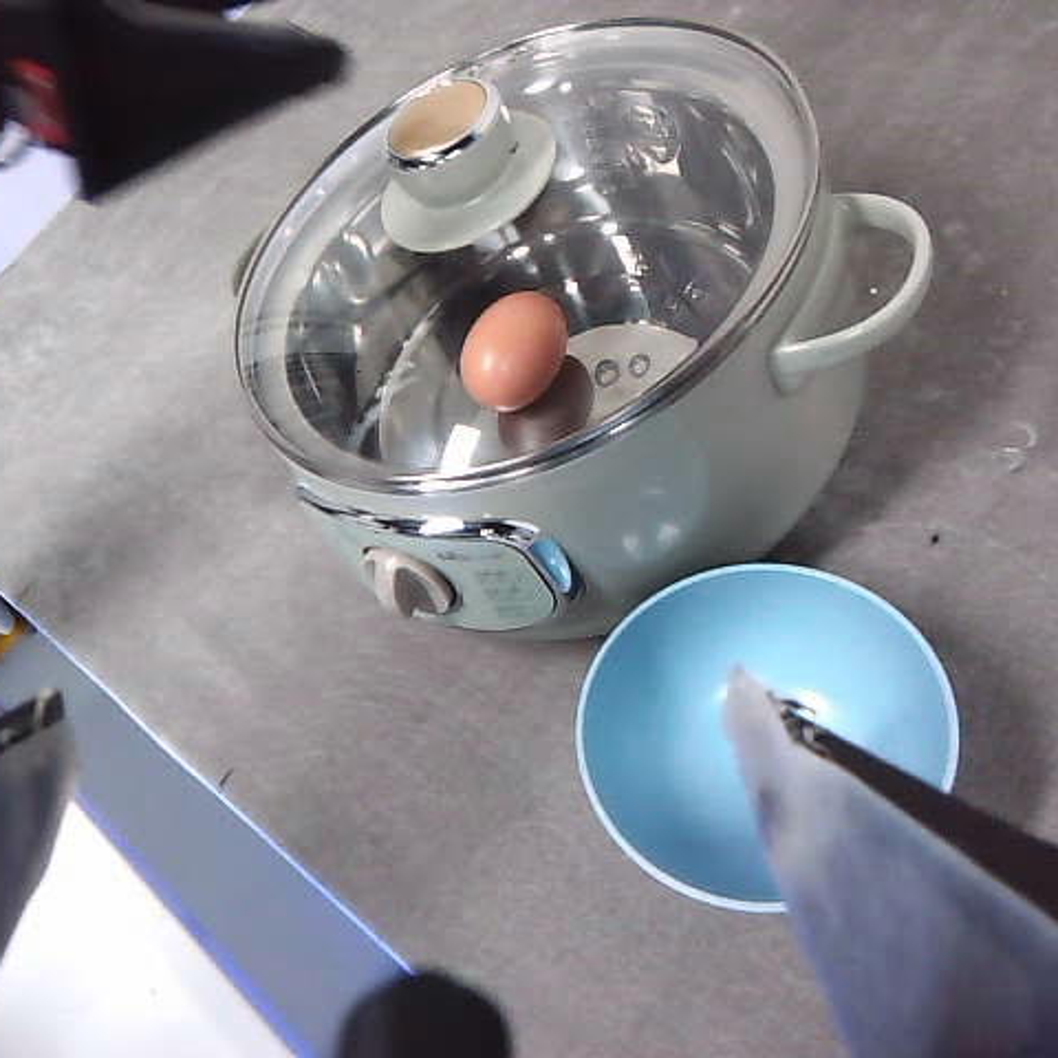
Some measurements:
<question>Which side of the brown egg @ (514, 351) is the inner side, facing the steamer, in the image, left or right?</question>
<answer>right</answer>
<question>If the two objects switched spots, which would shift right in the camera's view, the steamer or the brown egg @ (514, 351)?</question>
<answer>the brown egg</answer>
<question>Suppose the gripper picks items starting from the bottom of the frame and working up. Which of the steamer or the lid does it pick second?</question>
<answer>the lid</answer>
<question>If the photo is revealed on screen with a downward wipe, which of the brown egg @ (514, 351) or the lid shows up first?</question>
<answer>the lid</answer>
